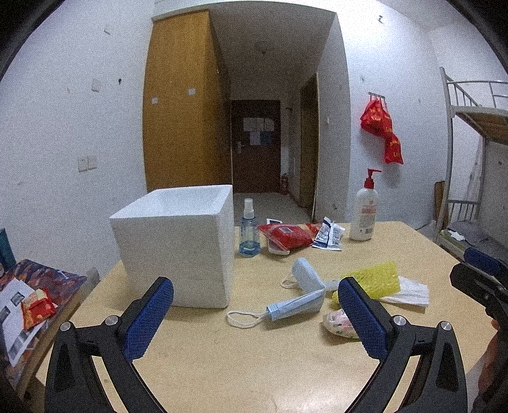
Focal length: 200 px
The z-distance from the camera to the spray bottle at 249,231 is seventeen inches.
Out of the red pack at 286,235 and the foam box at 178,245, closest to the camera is the foam box.
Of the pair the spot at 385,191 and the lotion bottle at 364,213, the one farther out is the spot at 385,191.
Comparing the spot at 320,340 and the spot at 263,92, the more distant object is the spot at 263,92.
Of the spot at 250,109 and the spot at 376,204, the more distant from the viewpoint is the spot at 250,109.
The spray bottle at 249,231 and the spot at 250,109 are one hundred fifty-seven inches apart.
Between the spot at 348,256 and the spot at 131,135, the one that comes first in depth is the spot at 348,256.
